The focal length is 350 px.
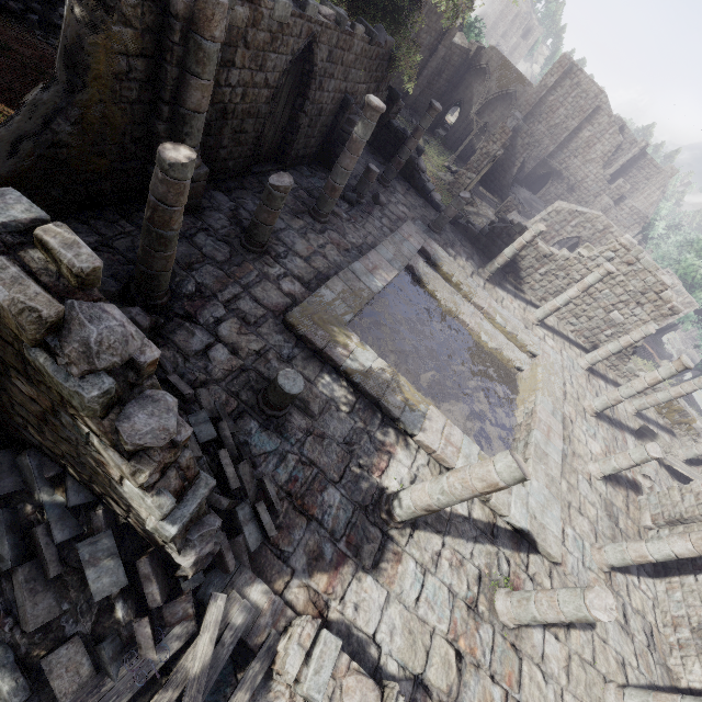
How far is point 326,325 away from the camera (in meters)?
9.23

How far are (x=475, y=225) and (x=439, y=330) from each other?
9480mm

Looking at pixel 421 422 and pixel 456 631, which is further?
pixel 421 422

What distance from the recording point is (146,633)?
4.44 meters

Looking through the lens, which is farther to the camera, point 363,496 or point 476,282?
point 476,282

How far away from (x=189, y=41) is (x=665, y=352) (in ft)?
195

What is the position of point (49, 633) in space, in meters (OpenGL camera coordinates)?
(-3.47, -3.26, -4.05)

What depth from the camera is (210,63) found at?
671cm

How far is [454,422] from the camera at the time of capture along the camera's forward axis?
35.4ft

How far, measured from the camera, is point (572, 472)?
1230cm

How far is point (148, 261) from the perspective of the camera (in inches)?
253

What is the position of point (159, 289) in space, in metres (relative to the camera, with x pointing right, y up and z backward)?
(-3.82, 1.24, -7.00)

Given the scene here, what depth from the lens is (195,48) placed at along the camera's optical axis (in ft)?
21.1

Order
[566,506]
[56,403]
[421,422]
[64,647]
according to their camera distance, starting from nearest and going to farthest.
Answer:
[56,403] → [64,647] → [421,422] → [566,506]

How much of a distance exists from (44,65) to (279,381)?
1417 cm

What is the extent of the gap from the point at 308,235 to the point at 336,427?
6669 millimetres

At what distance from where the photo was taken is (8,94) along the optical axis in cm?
991

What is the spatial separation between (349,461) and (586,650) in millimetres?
7426

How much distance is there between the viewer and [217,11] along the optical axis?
611 centimetres

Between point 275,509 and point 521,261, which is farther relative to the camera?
point 521,261

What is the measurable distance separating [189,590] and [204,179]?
8.70 meters

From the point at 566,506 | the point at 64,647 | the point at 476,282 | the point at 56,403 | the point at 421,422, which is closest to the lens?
the point at 56,403

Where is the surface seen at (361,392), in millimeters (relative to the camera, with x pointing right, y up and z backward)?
(267, -1055, -9000)
